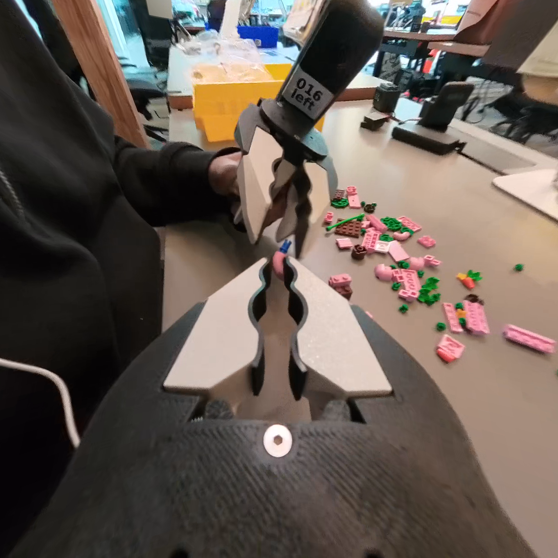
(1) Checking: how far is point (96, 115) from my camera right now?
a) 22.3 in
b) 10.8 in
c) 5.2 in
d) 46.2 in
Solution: b) 10.8 in
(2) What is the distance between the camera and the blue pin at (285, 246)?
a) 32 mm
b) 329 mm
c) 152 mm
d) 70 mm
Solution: c) 152 mm
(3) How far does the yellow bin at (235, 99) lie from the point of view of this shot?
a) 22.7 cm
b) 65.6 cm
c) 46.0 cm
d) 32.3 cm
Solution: c) 46.0 cm
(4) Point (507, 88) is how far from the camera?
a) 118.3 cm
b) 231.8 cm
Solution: b) 231.8 cm
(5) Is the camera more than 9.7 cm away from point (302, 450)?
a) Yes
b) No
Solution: b) No
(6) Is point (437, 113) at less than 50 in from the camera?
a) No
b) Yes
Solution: b) Yes
